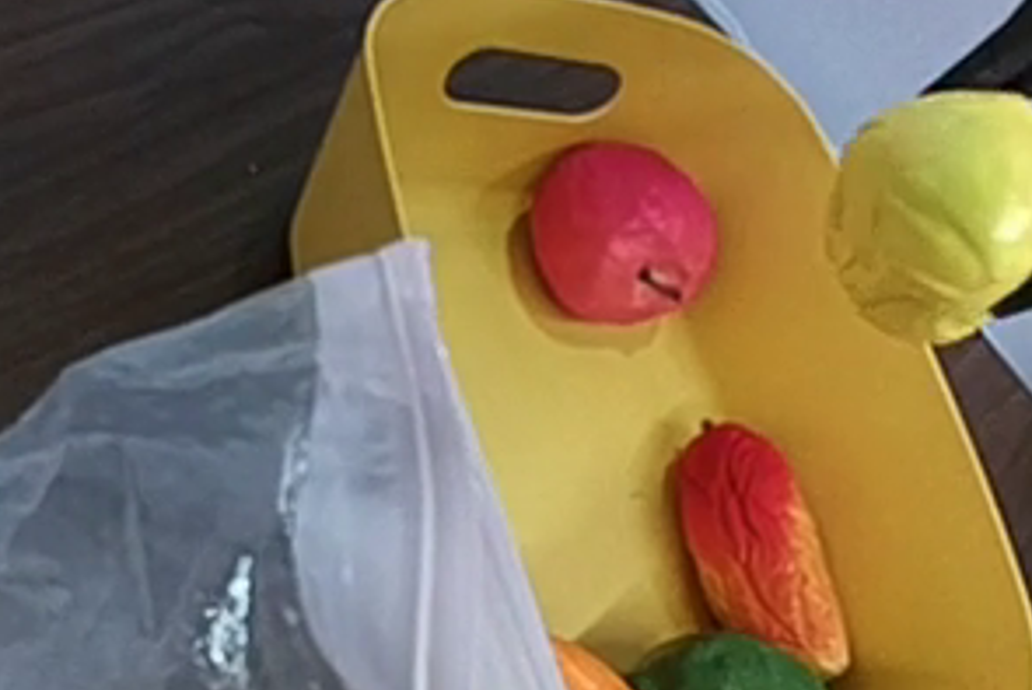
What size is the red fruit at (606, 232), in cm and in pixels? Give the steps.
Actual size ≈ 7.9 cm
Opposite edges: (529, 232), (715, 232)
Size in the image = 715 − 529 = 186 px
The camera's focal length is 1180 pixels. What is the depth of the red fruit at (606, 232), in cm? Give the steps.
Distance from the camera = focal length × actual size / size in the image = 1180 × 7.9 / 186 = 50.1 cm
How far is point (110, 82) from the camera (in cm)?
47.2
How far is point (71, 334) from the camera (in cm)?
40.1
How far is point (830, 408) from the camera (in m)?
0.454
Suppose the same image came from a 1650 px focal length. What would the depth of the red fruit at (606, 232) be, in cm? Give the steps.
Distance from the camera = focal length × actual size / size in the image = 1650 × 7.9 / 186 = 70.1 cm
